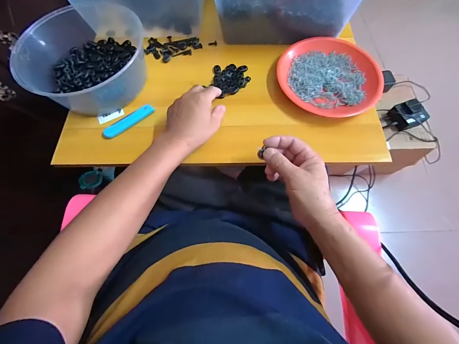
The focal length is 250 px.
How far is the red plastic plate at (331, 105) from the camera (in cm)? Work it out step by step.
Opposite edges: (276, 76), (383, 76)
Real size across the view ≈ 20.9 cm
Apparent size = 383 − 276 = 107 px
Depth = focal length × real size ÷ apparent size = 250 × 20.9 ÷ 107 = 48.8 cm
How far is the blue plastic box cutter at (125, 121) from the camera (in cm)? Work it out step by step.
Opposite edges: (103, 137), (152, 107)
Real size across the view ≈ 10.9 cm
Apparent size = √((152 − 103)² + (137 − 107)²) = 57 px
Depth = focal length × real size ÷ apparent size = 250 × 10.9 ÷ 57 = 47.8 cm
